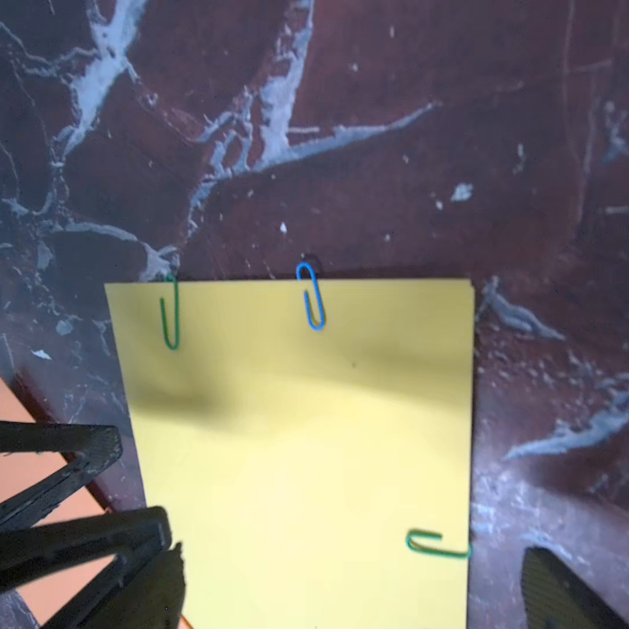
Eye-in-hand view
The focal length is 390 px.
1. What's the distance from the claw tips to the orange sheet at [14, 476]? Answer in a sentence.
The orange sheet at [14, 476] sits 25.4 centimeters from the gripper's fingertips.
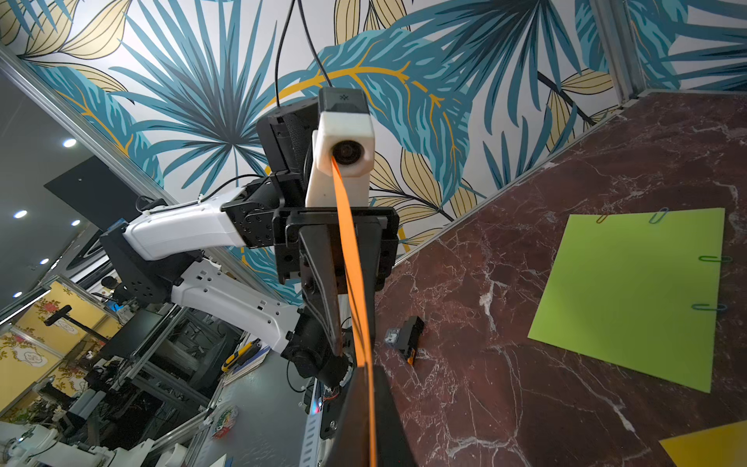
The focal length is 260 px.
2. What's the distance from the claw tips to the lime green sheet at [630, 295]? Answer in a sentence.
The lime green sheet at [630, 295] sits 37.3 centimeters from the gripper's fingertips.
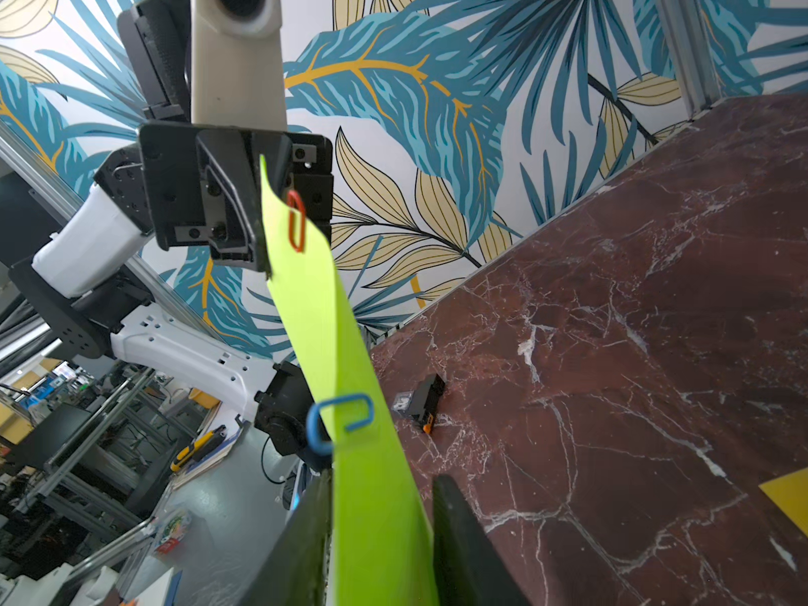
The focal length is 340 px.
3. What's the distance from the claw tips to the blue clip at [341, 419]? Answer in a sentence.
The blue clip at [341, 419] sits 3.1 centimeters from the gripper's fingertips.
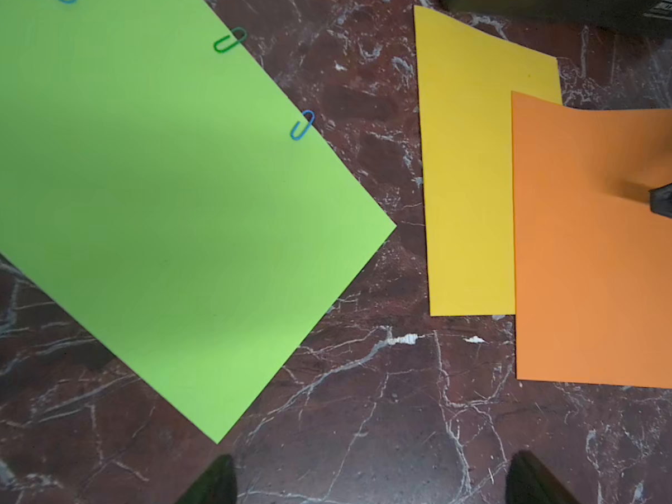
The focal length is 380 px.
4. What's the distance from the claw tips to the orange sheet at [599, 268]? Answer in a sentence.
The orange sheet at [599, 268] sits 28.6 centimeters from the gripper's fingertips.
